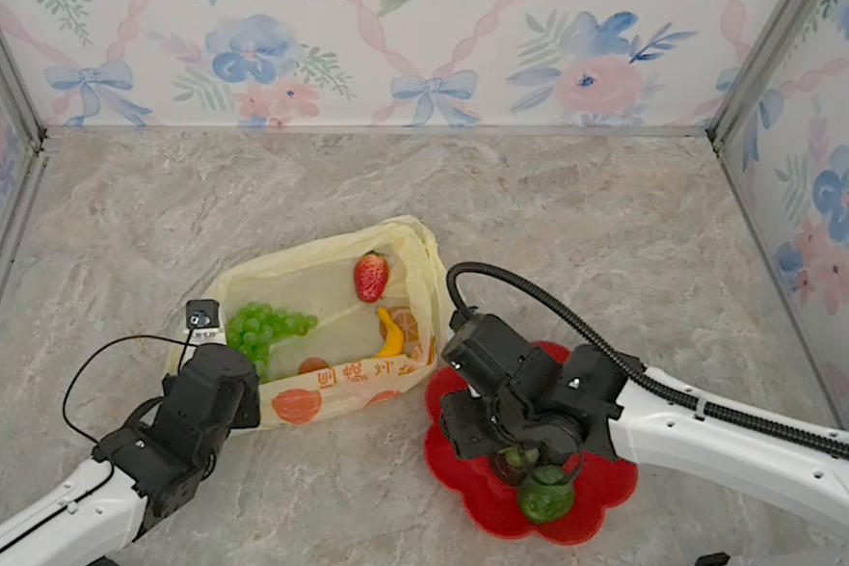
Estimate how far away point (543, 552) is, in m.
0.815
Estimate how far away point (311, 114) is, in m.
1.241
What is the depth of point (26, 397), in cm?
93.2
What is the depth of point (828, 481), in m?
0.457
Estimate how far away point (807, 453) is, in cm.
47.2
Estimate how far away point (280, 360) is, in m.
0.960
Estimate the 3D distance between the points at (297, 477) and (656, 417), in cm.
47.1
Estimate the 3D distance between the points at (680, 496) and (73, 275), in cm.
85.1
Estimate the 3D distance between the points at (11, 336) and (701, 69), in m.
1.136
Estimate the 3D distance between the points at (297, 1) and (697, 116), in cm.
73.3
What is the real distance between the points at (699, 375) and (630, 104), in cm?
48.8
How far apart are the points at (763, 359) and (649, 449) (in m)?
0.536
